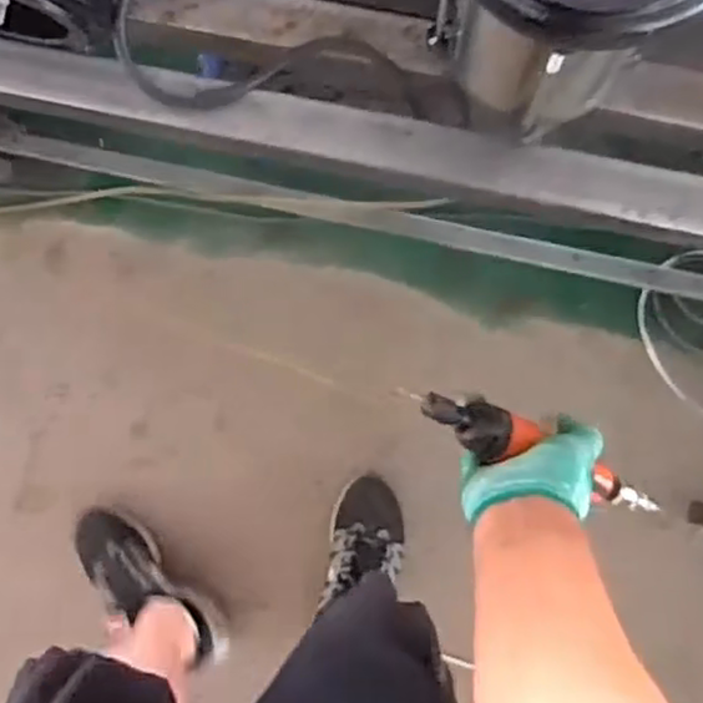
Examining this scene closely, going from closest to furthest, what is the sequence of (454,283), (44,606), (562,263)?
(562,263), (454,283), (44,606)

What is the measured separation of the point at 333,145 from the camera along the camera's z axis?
0.528m

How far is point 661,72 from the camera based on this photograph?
52.0cm

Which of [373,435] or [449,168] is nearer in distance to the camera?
[449,168]

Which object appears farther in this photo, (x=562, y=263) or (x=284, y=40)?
(x=562, y=263)

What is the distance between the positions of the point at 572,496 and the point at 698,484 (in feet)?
2.733

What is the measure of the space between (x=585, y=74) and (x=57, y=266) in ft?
3.377

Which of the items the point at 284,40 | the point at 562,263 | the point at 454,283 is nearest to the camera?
the point at 284,40

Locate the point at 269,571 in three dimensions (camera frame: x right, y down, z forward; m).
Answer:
(-0.126, 0.322, 1.290)

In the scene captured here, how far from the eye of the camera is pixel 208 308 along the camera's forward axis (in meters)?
1.281

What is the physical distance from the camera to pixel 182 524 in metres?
1.310

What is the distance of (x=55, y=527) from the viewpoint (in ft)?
4.478

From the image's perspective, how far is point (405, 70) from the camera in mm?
513

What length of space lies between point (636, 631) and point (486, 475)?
2.893 feet

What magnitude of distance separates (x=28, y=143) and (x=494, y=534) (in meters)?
0.912

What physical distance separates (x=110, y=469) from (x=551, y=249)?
74.6cm

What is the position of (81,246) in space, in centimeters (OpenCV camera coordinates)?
(-42.2, -16.6, 125.9)

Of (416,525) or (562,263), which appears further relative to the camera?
(416,525)

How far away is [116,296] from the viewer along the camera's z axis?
1.272 metres

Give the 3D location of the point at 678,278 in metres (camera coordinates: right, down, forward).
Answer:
(0.420, -0.100, 1.110)

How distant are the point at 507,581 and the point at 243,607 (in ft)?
2.723

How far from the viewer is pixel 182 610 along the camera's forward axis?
1189mm

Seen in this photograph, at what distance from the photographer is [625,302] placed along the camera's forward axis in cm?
129.0
